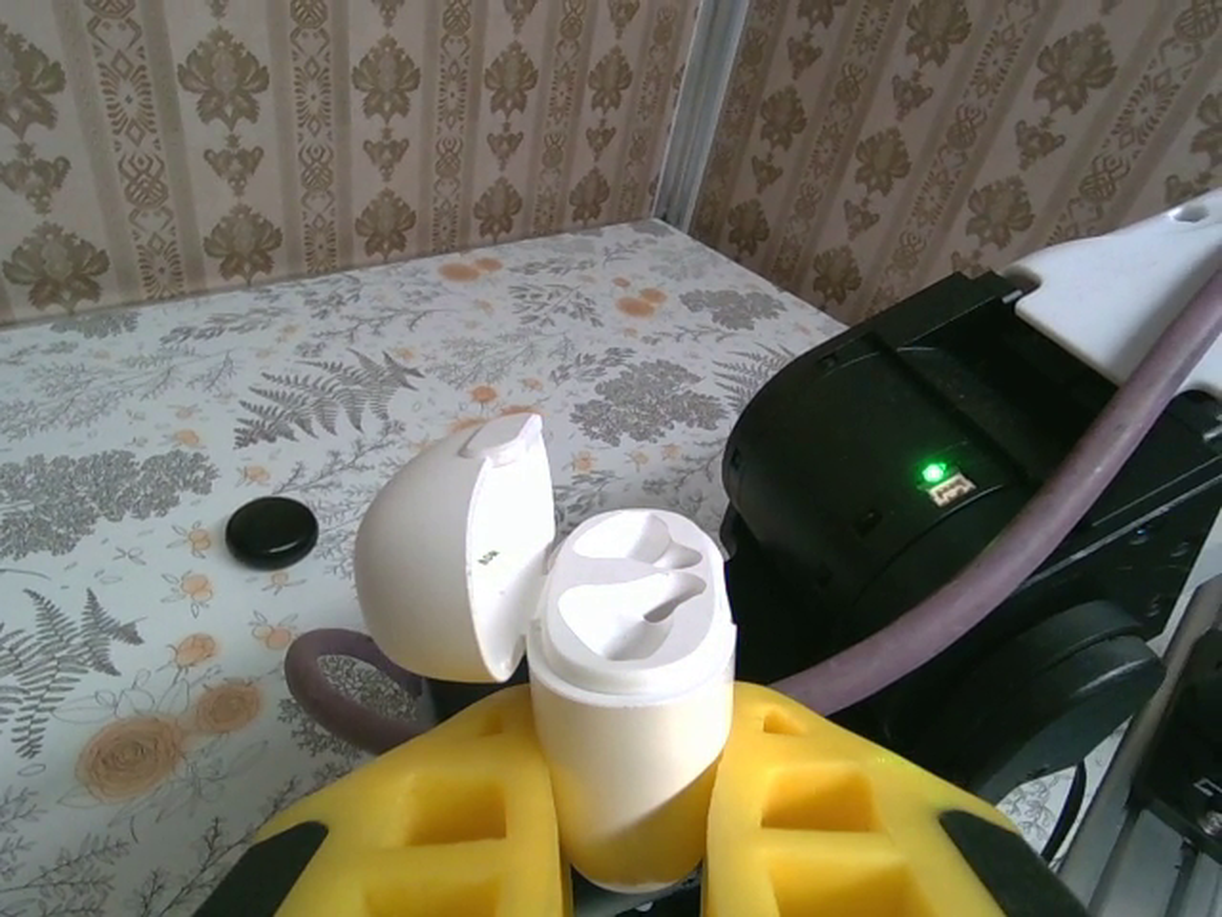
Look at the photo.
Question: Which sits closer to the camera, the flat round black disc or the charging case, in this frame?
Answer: charging case

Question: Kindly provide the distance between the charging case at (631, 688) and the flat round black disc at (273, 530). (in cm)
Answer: 41

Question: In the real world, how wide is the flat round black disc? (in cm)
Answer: 5

